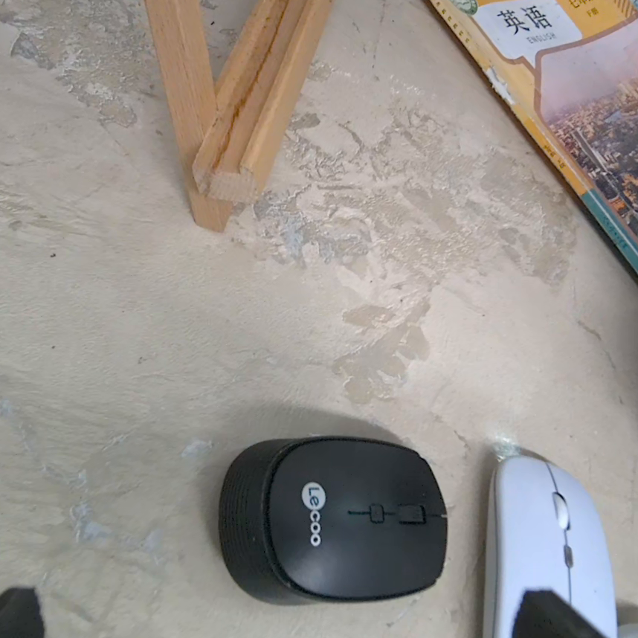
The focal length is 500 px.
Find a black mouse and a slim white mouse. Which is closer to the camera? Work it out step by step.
Black mouse: at (329, 508), depth ≈ 18.3 cm
Slim white mouse: at (547, 549), depth ≈ 20.8 cm
Compare the depths: 18.3 < 20.8
Answer: black mouse
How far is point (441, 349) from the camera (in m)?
0.258
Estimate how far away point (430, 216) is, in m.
0.292
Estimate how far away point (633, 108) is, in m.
0.373
